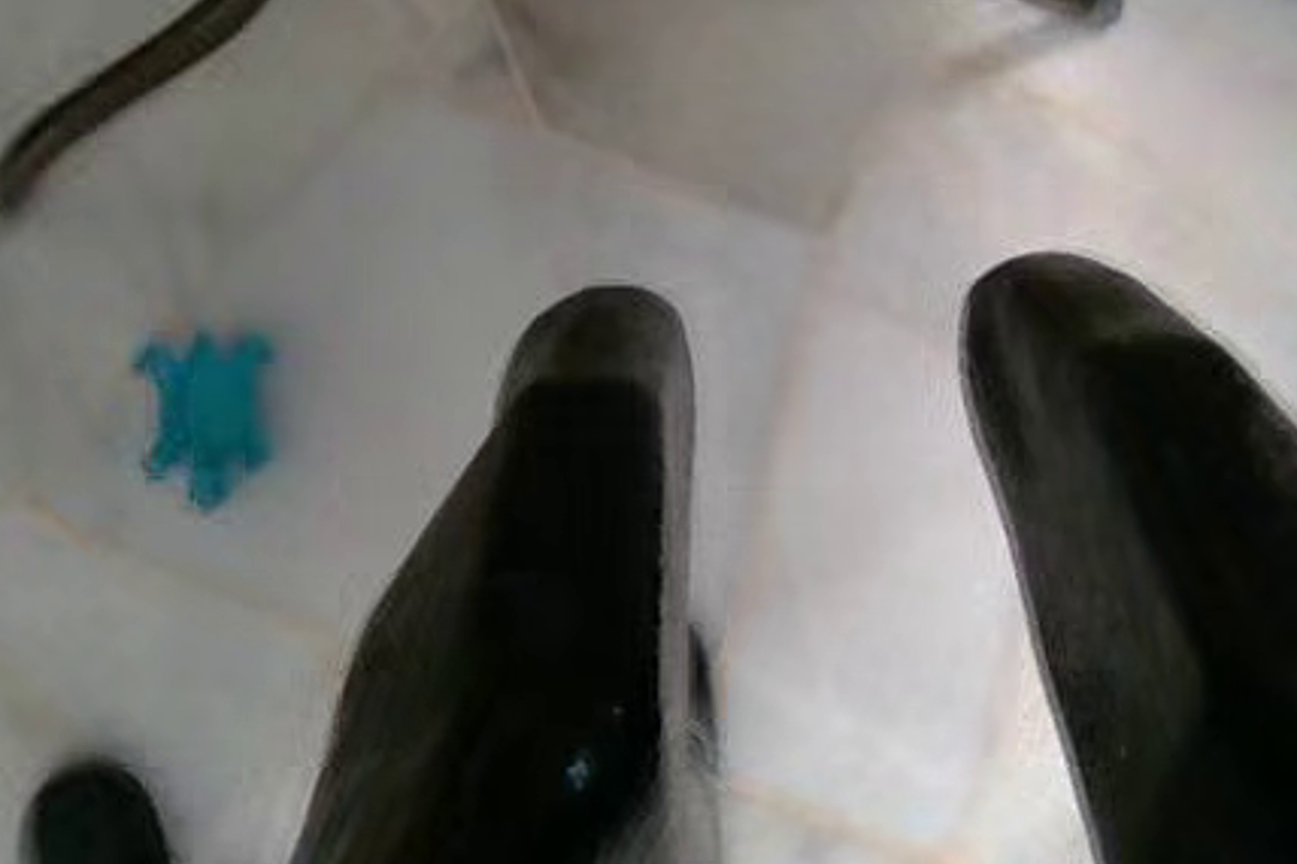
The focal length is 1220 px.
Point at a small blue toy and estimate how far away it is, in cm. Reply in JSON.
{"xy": [213, 435], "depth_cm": 64.0}
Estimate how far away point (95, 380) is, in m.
0.66
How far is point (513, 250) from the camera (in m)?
0.67
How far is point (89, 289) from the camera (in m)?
0.67
